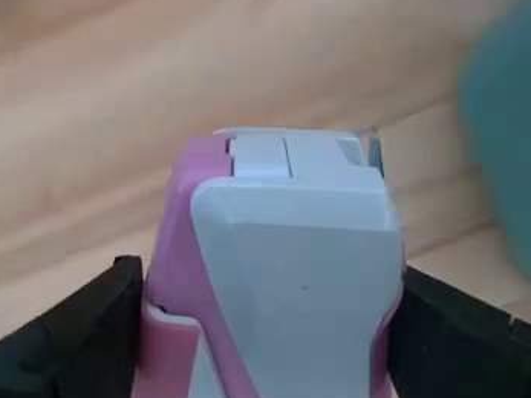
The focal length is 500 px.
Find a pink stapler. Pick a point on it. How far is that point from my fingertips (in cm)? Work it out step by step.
Where the fingertips would meet: pixel (262, 284), depth ≈ 11.0 cm
Pink stapler: pixel (276, 285), depth ≈ 8.3 cm
Ahead = object depth − fingertip depth = 8.3 − 11.0 = -2.7 cm
Right of the fingertips ≈ 0.0 cm
Down from the fingertips ≈ -0.4 cm
Distance = √(ahead² + right² + down²) = √((-2.7)² + 0.0² + (-0.4)²) = 2.7 cm
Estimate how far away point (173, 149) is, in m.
0.253
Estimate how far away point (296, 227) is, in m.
0.081
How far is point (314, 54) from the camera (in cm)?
25.2
